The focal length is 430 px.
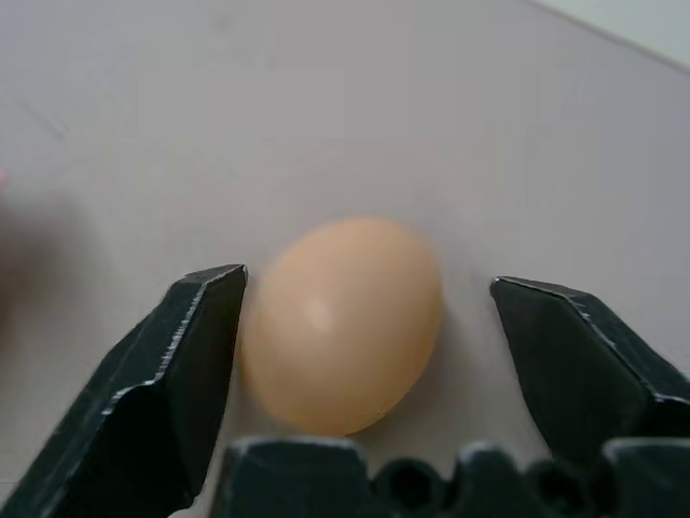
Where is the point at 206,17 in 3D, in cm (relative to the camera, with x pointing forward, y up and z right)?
(15.3, 8.7, -4.9)

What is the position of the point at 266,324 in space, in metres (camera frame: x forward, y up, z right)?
(0.082, -0.013, -0.014)

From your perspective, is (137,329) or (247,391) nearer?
(137,329)

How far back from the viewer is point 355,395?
0.257 feet

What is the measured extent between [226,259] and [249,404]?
0.038m

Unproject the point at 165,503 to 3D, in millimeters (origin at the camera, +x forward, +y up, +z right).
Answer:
(62, -36, -26)

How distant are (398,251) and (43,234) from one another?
91mm

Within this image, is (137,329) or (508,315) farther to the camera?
(508,315)

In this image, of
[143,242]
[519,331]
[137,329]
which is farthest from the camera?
[143,242]

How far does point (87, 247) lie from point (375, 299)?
7.8 cm

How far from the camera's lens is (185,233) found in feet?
0.371

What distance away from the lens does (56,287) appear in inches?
4.04

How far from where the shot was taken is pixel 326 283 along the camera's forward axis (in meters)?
0.081

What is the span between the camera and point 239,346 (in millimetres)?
90

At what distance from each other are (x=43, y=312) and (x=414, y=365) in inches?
3.41

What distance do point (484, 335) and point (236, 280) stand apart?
0.060m

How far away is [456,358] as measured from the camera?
0.323 feet

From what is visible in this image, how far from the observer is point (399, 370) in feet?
0.272

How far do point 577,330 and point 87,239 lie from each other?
0.372 ft

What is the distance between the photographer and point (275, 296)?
83 mm

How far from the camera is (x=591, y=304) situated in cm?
7.2

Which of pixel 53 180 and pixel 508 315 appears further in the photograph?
pixel 53 180

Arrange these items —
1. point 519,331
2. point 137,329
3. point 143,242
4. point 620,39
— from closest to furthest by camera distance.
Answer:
point 137,329 < point 519,331 < point 143,242 < point 620,39
